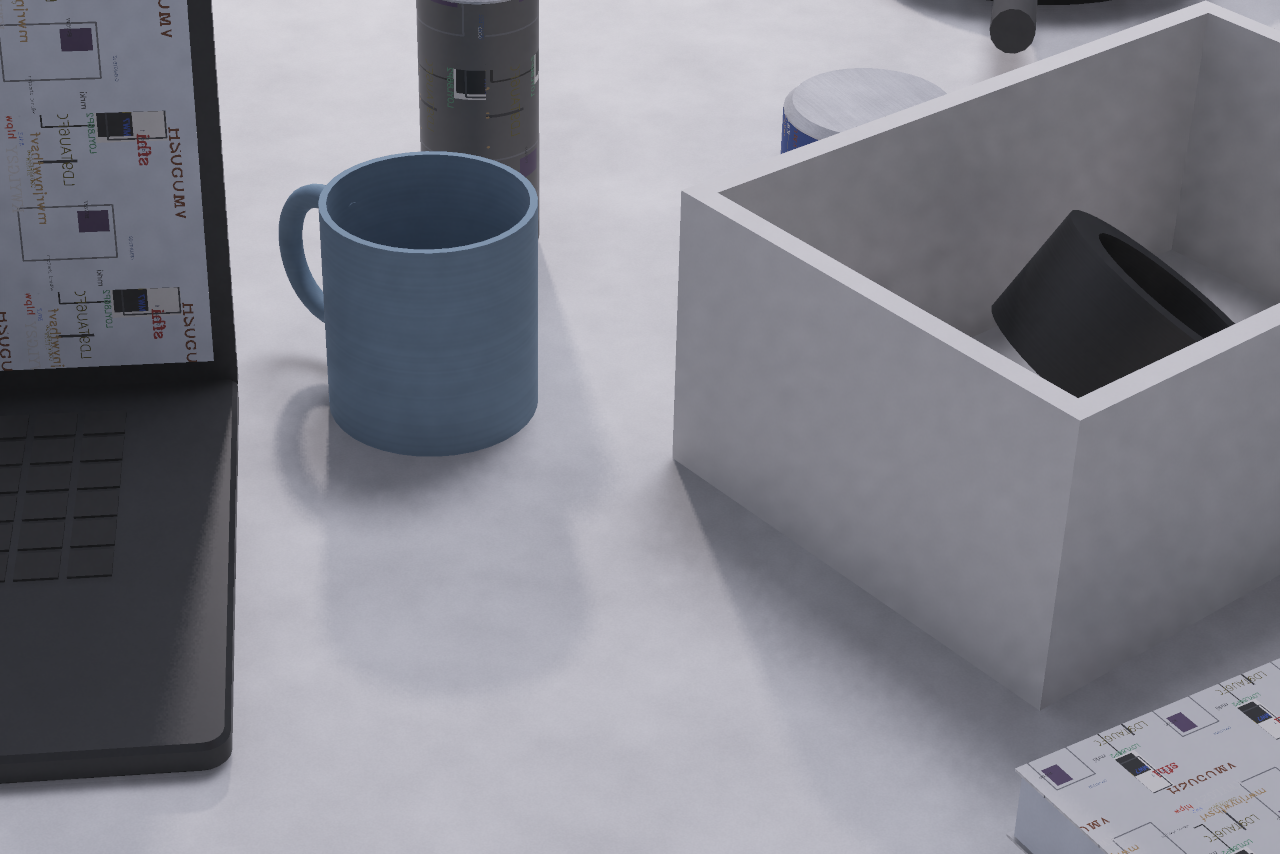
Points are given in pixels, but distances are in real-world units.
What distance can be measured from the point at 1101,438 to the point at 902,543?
106 millimetres

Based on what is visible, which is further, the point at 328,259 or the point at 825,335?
the point at 328,259

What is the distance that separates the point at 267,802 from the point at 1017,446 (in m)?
0.274

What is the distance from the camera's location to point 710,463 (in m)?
0.974

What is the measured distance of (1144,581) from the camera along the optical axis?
87.3 centimetres

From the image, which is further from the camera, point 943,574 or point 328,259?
point 328,259

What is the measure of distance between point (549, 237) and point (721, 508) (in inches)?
9.01

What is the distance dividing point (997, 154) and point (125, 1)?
356 millimetres

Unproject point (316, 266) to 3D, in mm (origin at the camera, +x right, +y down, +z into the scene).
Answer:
(-146, -72, 1119)

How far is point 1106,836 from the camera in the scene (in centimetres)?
75.4

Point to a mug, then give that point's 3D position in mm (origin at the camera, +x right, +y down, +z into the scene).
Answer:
(424, 312), at (-83, -44, 955)

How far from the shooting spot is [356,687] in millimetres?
868

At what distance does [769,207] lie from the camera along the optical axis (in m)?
0.951

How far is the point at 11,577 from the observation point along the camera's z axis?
0.898 m

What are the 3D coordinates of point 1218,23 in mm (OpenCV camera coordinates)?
(251, -175, 1077)

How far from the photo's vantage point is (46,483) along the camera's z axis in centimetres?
94.7

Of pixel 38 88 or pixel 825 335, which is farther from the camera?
pixel 38 88

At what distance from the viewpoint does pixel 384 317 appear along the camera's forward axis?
37.78 inches
